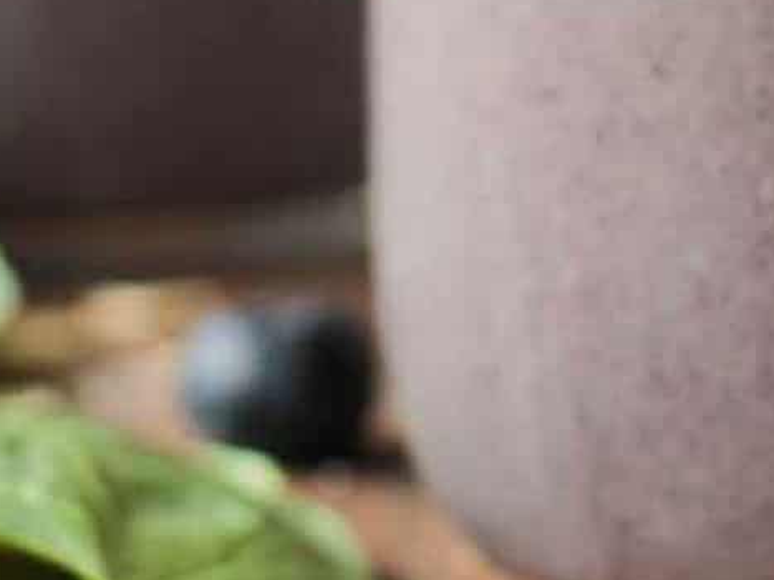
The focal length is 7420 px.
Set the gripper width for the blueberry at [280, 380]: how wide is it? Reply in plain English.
About 1.4 cm, judging by the image.
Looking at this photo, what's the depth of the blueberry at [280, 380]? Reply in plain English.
The camera is 54.9 cm from the blueberry at [280, 380].
